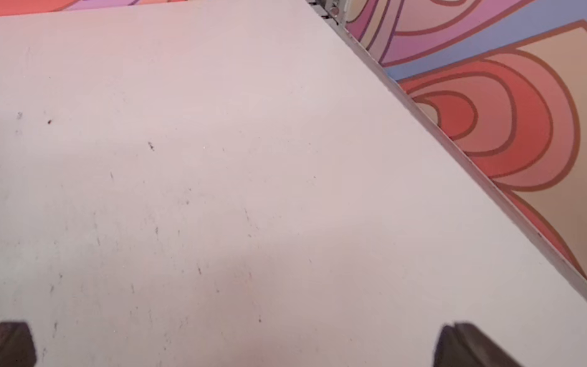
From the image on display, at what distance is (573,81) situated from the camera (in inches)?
11.23

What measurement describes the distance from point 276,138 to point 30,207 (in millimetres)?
164

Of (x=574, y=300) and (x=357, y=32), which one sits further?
(x=357, y=32)

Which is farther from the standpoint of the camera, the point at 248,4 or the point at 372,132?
the point at 248,4

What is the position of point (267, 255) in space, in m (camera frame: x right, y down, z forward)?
(-0.016, 0.036, 0.245)

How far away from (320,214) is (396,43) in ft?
0.720

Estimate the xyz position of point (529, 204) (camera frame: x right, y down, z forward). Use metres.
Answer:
(0.169, 0.011, 0.334)

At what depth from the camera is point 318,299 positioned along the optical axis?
9.32 inches

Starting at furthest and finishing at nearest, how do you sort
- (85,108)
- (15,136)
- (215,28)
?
(215,28), (85,108), (15,136)

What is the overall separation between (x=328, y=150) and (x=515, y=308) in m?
0.140

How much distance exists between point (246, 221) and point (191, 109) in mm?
101

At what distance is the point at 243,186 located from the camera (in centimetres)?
27.2

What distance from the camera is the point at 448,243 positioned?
0.936 ft

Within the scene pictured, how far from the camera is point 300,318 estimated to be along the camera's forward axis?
228mm

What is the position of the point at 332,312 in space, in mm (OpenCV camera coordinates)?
(18, 60, 234)

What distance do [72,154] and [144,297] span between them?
4.17 inches

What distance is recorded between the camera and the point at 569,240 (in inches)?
12.45

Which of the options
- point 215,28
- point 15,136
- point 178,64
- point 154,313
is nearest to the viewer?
point 154,313

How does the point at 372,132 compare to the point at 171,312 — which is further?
the point at 372,132

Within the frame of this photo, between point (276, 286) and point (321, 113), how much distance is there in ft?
0.494

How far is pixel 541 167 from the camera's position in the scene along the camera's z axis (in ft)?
1.050

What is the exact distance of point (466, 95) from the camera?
35.8cm

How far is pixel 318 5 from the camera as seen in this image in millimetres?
468
